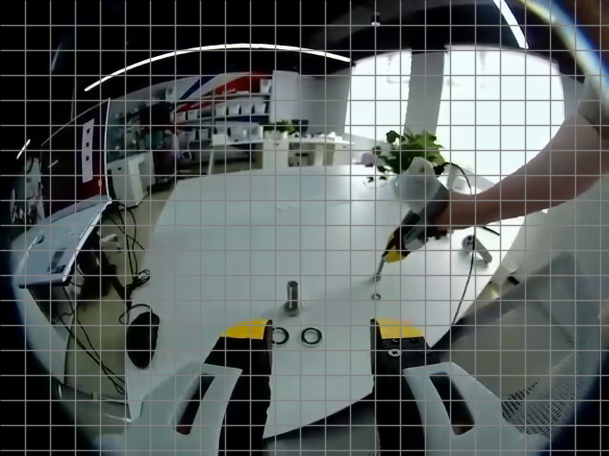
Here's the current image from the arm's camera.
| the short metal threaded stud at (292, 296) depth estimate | 31.4 cm |
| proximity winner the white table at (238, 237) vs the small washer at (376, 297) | the small washer |
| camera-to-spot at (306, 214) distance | 67.6 cm |
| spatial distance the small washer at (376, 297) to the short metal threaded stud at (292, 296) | 17.2 cm |
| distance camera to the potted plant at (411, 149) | 90.1 cm |
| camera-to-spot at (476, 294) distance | 38.2 cm |
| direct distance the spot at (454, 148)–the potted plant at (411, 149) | 178.6 cm |
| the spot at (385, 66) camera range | 268.0 cm |
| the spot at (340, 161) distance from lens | 351.2 cm |
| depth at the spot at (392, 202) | 85.6 cm |
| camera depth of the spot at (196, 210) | 64.3 cm |
